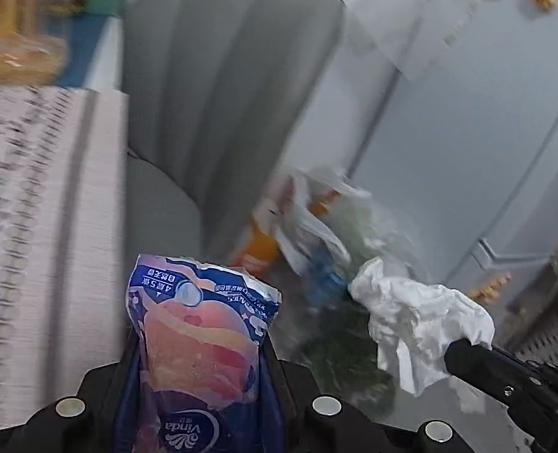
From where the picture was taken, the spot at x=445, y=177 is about 34.2 inches away.
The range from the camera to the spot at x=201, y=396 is 3.4 inches.
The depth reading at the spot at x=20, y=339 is 5.9 inches.
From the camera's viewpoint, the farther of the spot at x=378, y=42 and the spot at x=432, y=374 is the spot at x=378, y=42.
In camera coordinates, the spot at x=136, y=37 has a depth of 26.3 inches.
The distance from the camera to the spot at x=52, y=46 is 13.1 inches.
